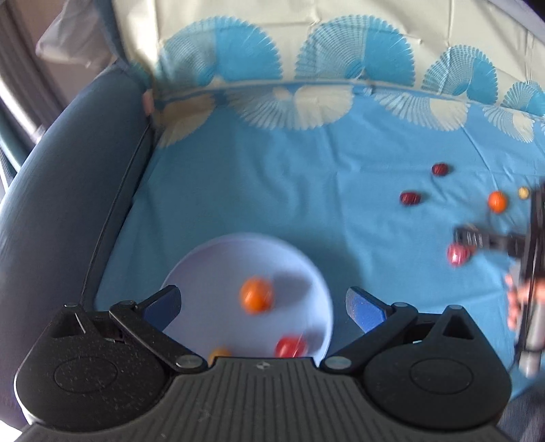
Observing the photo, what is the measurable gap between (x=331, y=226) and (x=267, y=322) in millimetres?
149

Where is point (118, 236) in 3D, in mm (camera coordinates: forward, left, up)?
(351, 230, -14)

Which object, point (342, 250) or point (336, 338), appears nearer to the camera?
point (336, 338)

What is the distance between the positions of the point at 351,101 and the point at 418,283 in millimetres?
371

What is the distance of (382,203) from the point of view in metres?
0.329

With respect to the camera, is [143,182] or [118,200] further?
[143,182]

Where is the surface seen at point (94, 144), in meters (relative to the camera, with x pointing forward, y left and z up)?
(0.325, 0.276, 0.133)

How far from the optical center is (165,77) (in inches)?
17.20

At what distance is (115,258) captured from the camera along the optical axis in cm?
32.7

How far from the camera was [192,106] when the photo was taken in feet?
1.614

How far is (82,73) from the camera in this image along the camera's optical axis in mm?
564

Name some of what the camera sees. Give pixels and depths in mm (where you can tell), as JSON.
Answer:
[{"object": "pale blue plate", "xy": [211, 265], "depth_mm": 297}, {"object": "yellowish fruit", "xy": [218, 354]}, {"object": "red fruit", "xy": [458, 254], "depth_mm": 252}]

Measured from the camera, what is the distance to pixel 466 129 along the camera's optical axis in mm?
381

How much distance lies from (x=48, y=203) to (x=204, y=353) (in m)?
0.279

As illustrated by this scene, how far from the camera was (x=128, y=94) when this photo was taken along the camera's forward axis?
399 mm

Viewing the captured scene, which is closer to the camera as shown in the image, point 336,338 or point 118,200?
point 336,338

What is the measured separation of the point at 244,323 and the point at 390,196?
0.261 metres

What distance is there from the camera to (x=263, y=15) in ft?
1.161
